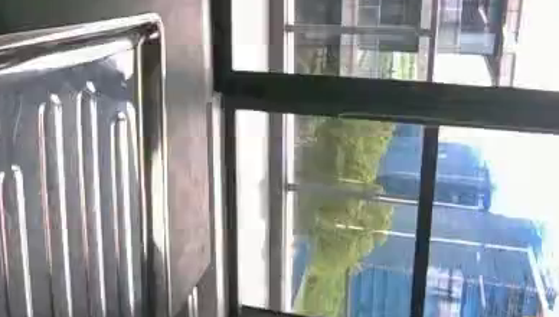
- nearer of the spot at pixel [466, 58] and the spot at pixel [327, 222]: The spot at pixel [466, 58].
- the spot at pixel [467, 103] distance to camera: 9 ft.
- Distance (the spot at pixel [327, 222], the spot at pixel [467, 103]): 3 ft.
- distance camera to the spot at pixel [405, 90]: 10 ft.
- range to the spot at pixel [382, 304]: 11 ft.
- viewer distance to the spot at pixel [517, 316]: 11 ft.
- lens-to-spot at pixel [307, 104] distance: 10 ft.
